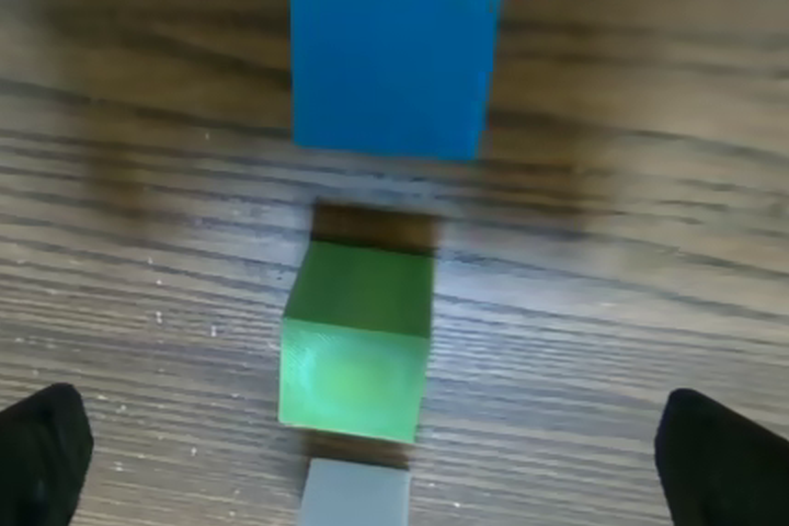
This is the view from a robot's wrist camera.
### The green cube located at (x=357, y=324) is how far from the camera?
4.0 inches

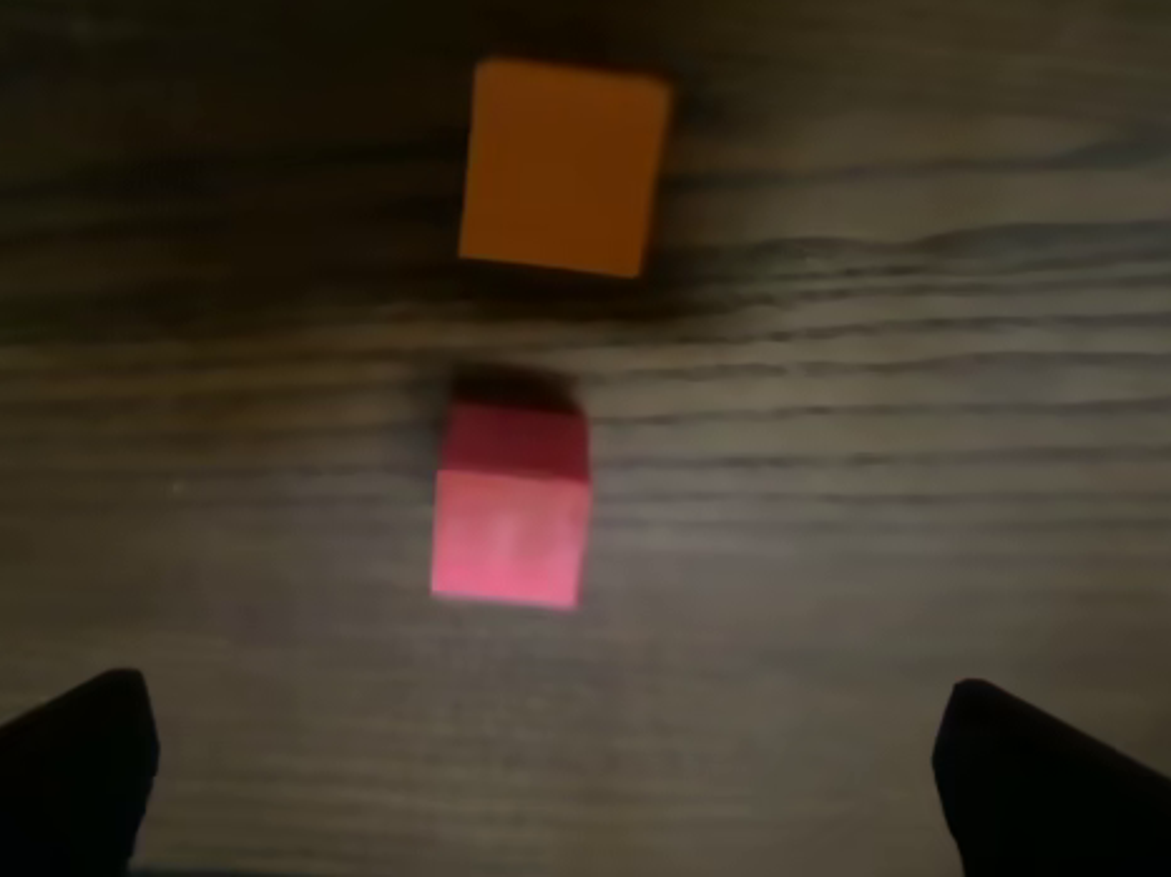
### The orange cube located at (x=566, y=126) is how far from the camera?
4.3 inches

